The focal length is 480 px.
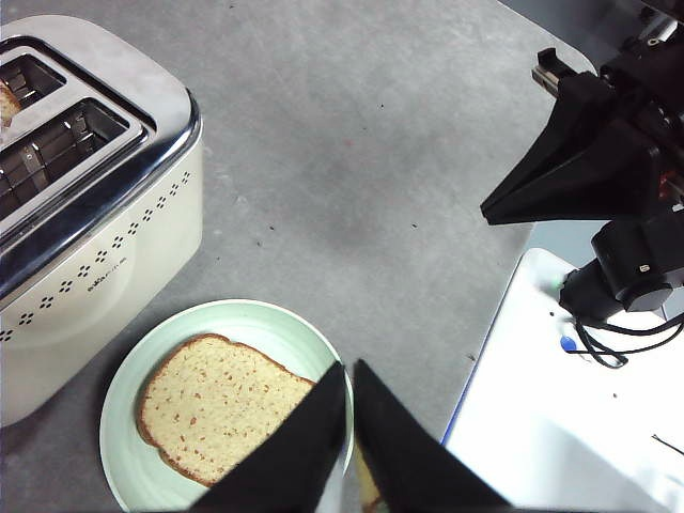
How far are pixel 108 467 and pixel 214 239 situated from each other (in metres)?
0.223

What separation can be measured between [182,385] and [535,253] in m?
0.431

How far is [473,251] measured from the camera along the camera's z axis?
1.898 ft

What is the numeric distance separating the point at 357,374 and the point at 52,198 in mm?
242

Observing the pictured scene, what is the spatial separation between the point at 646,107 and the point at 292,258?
34.6 centimetres

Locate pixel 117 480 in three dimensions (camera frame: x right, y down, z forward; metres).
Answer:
(-0.173, 0.166, 0.362)

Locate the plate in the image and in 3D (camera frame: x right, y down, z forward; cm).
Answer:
(129, 470), at (-16.7, 16.3, 37.1)

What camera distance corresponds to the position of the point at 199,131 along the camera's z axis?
13.25 inches

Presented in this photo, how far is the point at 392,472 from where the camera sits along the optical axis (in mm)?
74

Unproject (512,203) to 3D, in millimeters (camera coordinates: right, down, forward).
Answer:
(95, -31, 283)

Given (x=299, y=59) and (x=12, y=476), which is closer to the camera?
(x=12, y=476)

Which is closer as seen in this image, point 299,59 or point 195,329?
point 195,329

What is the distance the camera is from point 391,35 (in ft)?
2.423

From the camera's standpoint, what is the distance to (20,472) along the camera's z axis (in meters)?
0.361

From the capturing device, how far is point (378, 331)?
0.494 meters

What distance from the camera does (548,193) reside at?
0.886 feet

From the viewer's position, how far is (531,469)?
46.6cm
